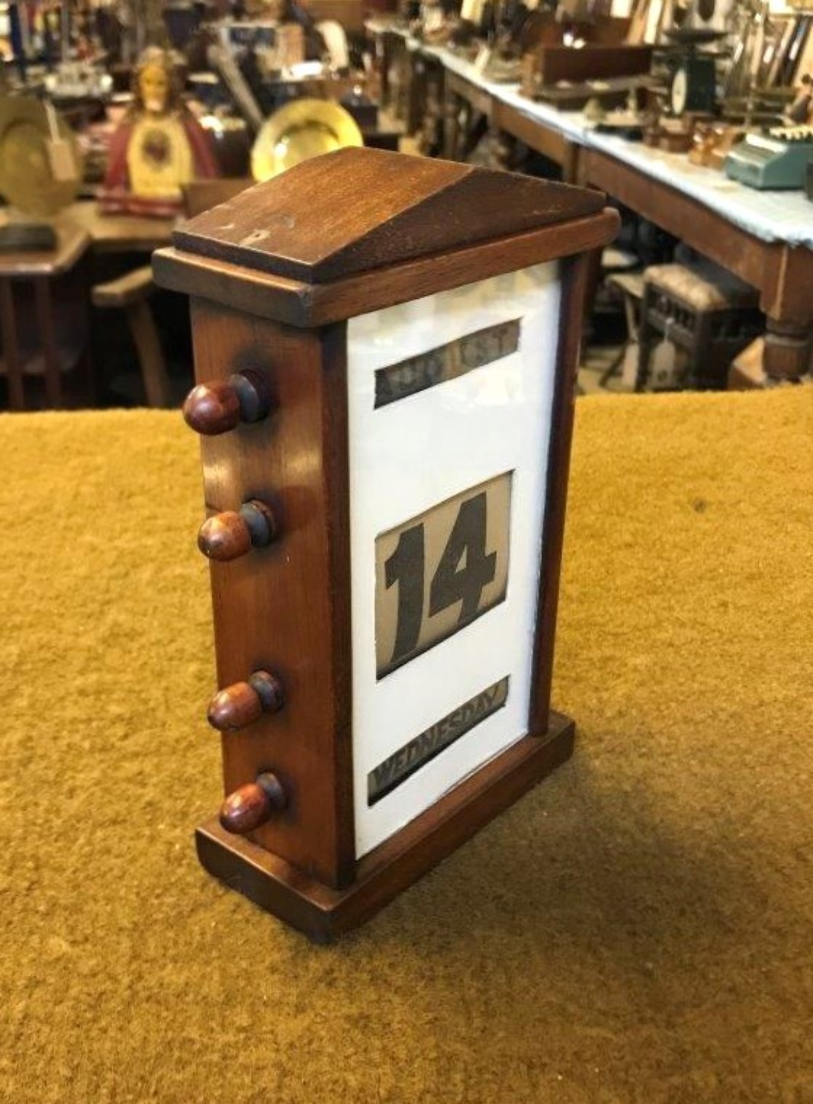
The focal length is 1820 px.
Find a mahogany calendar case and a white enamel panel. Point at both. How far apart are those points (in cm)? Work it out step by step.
Mahogany calendar case: pixel (380, 514), depth ≈ 60.7 cm
White enamel panel: pixel (432, 476), depth ≈ 62.4 cm
Gap in the image plane ≈ 2.2 cm
Depth gap = 62.4 - 60.7 = 1.7 cm
Total distance = √(gap in the image plane² + depth gap²) = √(2.2² + 1.7²) = 2.8 cm
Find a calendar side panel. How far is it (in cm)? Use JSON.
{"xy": [289, 576], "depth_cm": 60.3}
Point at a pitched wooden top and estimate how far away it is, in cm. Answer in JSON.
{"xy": [375, 215], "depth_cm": 57.3}
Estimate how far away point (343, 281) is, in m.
0.552
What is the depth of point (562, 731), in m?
0.724
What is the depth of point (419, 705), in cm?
65.4
